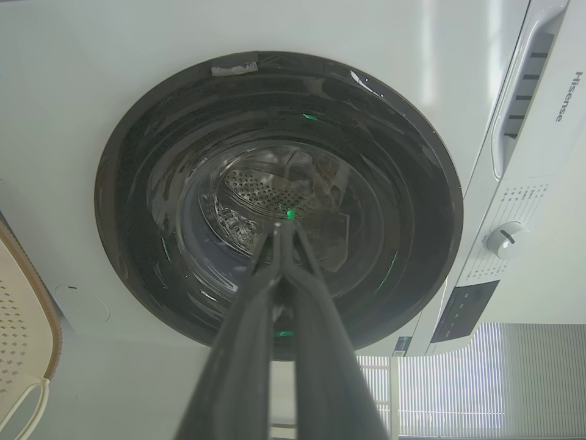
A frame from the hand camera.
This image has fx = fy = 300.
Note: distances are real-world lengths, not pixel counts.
What's the length of the vector from point <475, 73> to point <191, 194>?
About 395 millimeters.
Which is closer: point <191, 194>, point <475, 73>?
Point <475, 73>.
what is distance between point <69, 65> and point <437, 255>
About 543 millimeters.
Work out how far point <327, 18> is from the camera's viewpoint.
About 306 millimeters.
